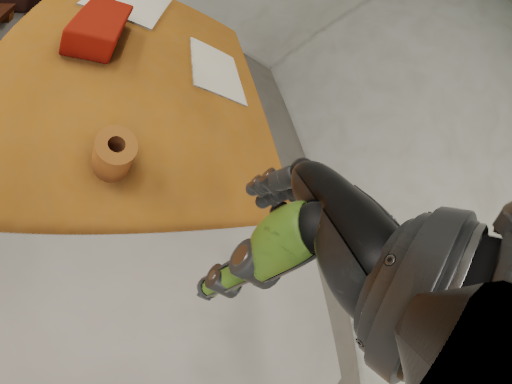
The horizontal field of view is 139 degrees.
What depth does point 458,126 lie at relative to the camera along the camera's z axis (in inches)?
53.32

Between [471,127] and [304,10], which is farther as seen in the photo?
[304,10]

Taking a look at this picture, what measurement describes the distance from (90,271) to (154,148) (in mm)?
245

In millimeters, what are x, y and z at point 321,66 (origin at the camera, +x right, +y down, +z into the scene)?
(918, -1760, 2507)

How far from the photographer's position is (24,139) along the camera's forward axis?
17.7 cm

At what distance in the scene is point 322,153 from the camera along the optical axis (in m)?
2.505

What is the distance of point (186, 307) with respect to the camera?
278 millimetres

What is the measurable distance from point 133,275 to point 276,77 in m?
3.489

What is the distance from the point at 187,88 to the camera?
48.2 cm

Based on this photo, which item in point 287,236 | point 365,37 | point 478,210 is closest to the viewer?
point 287,236

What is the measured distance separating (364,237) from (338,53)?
315.1cm

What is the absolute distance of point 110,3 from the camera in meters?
0.286

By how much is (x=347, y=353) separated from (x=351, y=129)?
2.638 m

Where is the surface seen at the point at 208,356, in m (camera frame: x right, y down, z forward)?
(-0.076, 0.263, 0.261)

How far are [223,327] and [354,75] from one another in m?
2.838

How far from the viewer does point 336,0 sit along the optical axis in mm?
1936

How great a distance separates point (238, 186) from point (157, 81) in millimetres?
323

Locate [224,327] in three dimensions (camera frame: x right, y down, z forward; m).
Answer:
(-0.053, 0.230, 0.305)

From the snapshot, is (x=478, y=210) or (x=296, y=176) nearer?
(x=296, y=176)

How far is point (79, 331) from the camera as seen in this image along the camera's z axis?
156 millimetres

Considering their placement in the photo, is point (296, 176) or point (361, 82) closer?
point (296, 176)

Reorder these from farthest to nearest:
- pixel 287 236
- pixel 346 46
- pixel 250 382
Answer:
pixel 346 46 → pixel 250 382 → pixel 287 236

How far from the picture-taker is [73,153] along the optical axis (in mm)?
242
